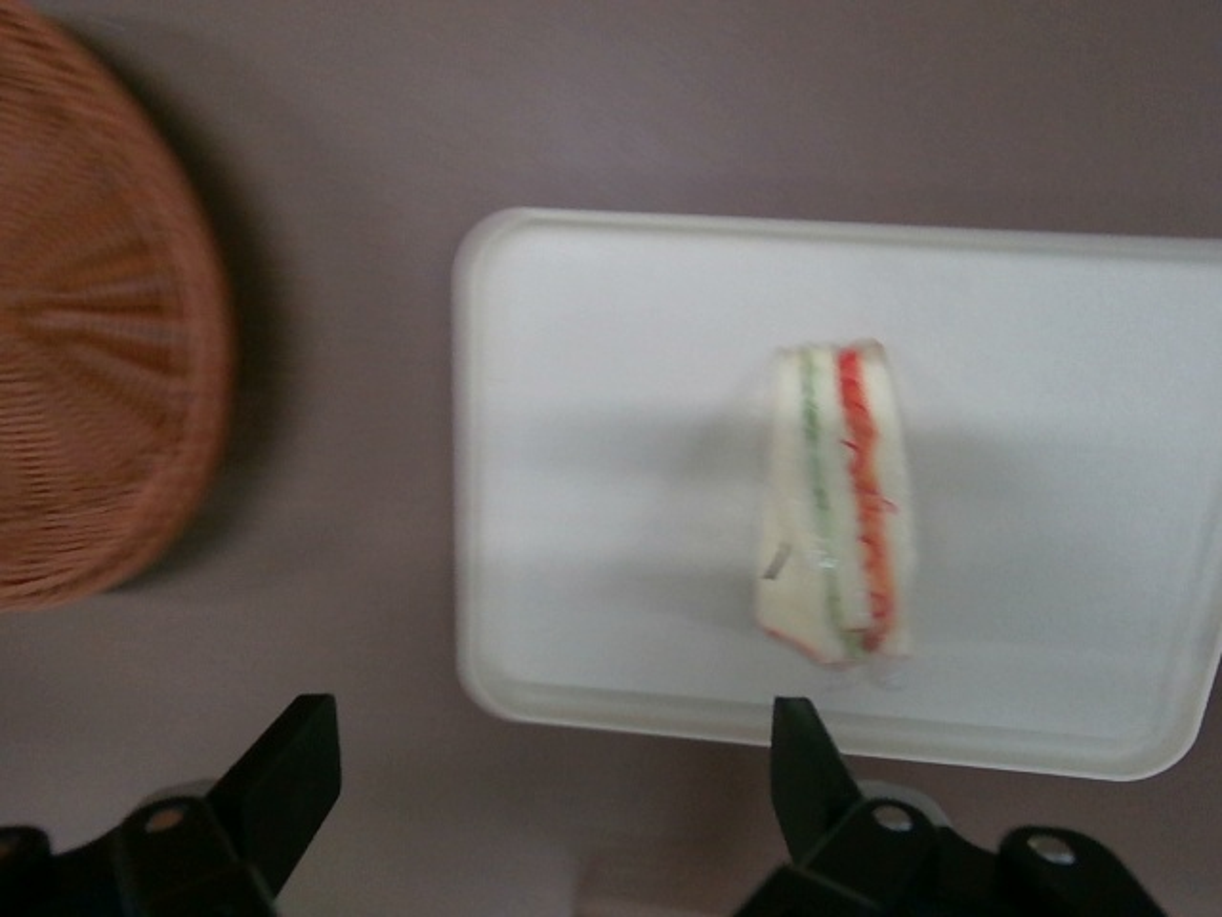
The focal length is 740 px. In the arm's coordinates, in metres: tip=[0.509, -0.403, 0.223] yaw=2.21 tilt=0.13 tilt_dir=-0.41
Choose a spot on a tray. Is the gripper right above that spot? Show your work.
Tray: at (611, 480)
Spot straight below the gripper: (636, 474)
Error right in the picture ≈ -0.012 m
Error up in the picture ≈ -0.003 m
Picture right, in the arm's axes = (cos(yaw), sin(yaw)) = (cos(2.21), sin(2.21)) = (-0.597, 0.803)
Picture up, in the arm's axes = (-sin(yaw), cos(yaw)) = (-0.803, -0.597)
Move = error right × picture right + error up × picture up = -0.012 × (-0.597, 0.803) + (-0.003) × (-0.803, -0.597) = (0.010, -0.008) m
New position = tip + move = (0.509, -0.403) + (0.010, -0.008) = (0.519, -0.411) m
Length of the move = √(0.010² + (-0.008)²) = 0.013 m
Lined up (within 0.02 m)? 0.013 < 0.02, so yes
